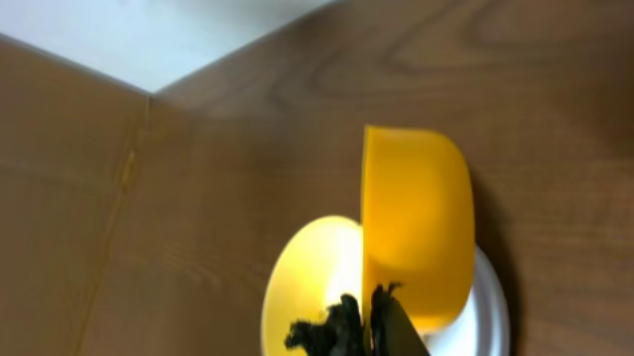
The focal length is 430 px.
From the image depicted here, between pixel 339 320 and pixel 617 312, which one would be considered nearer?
pixel 339 320

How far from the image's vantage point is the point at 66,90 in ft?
2.881

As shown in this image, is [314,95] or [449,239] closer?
[449,239]

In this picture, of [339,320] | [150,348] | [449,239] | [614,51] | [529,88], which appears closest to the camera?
[339,320]

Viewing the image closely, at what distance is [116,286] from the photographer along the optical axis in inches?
32.27

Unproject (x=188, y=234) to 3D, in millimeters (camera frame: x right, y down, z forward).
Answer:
(-184, 81, 644)

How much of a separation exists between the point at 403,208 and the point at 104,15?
2.262 ft

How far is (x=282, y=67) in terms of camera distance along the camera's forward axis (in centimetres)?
56.4

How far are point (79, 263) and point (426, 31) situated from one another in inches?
32.12

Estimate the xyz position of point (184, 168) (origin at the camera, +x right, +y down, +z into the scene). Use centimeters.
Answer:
(-21.3, -1.5, 72.6)

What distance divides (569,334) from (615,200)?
7.9 centimetres

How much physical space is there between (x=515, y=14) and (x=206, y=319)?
46.6 cm

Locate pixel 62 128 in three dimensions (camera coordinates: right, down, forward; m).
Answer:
(-0.490, -0.095, 0.876)

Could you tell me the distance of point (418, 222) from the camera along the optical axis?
11.1 cm

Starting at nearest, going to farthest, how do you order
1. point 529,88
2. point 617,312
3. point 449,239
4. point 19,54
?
point 449,239, point 617,312, point 529,88, point 19,54

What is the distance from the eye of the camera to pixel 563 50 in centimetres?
27.6

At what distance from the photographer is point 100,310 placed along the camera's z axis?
85.2 centimetres

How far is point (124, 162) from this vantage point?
94.1 cm

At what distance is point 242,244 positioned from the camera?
51.9 cm

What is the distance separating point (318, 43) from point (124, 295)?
1.832ft

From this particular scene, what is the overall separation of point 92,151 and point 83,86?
130 millimetres

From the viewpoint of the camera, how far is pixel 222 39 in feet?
2.156

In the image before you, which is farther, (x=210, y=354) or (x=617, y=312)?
(x=210, y=354)
